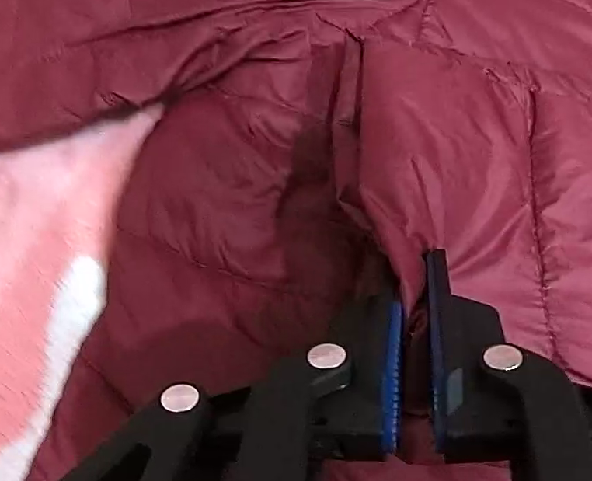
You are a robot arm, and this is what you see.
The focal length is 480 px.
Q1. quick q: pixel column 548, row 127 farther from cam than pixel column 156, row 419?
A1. Yes

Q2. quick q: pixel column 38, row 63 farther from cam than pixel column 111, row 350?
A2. Yes

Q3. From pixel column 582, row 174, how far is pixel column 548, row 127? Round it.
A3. Looks like 1 inch.

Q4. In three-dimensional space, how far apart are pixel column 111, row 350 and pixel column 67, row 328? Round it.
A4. They're about 1 inch apart.

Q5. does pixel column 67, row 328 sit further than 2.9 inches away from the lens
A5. Yes

